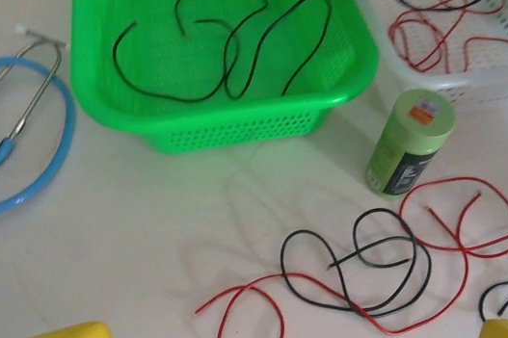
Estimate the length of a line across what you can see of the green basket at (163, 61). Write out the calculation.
True size ~ 25.9 cm
Edge pixels: (72, 61), (377, 61)
Apparent size = 377 - 72 = 305 px
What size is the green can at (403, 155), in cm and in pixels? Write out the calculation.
True size ~ 10.6 cm
Edge pixels: (384, 195), (435, 93)
Apparent size = sqrt((435 - 384)**2 + (195 - 93)**2) = 114 px
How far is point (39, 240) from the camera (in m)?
0.342
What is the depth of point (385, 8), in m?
0.503
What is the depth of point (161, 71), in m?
0.433
